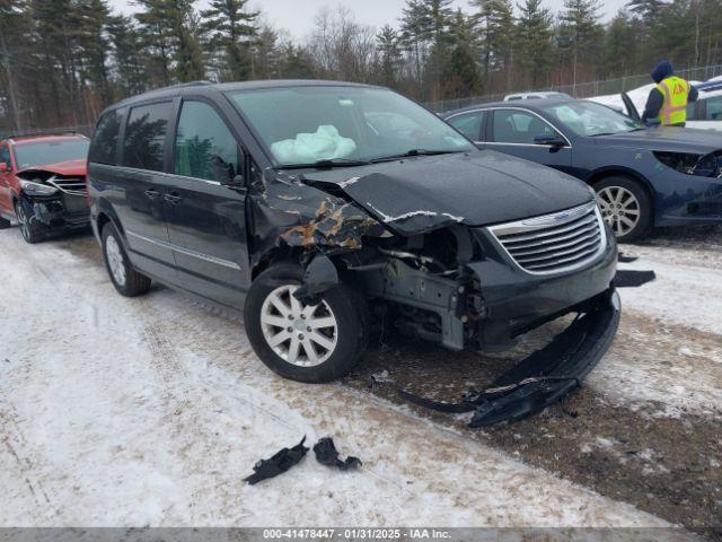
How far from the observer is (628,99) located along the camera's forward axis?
7.07 meters

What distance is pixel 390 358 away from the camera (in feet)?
12.0

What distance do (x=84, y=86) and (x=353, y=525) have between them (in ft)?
158

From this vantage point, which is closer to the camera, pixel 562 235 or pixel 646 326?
pixel 562 235

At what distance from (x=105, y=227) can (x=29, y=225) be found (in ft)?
13.2

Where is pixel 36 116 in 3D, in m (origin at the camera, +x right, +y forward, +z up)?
(-24.79, 41.78, 11.77)

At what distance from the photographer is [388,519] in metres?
2.24

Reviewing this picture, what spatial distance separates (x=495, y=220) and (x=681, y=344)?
1.79 m

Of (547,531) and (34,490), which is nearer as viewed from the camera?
(547,531)

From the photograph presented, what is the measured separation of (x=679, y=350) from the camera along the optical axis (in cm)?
349

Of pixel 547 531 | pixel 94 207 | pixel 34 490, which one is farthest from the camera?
pixel 94 207

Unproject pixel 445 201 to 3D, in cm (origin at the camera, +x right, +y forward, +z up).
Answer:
(43, 283, 36)

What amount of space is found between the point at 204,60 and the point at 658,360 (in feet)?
142

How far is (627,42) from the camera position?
47500 mm

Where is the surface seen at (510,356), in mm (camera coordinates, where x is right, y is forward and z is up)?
(976, 3570, -556)

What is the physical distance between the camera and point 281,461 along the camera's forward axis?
2604mm

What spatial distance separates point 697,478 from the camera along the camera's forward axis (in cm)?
233

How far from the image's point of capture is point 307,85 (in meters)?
4.11

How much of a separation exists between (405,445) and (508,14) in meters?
53.7

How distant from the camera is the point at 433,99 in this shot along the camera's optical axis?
39.7m

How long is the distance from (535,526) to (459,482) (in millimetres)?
375

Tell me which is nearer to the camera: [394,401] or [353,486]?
[353,486]

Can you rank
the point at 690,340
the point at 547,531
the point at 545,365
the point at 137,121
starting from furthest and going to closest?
the point at 137,121
the point at 690,340
the point at 545,365
the point at 547,531
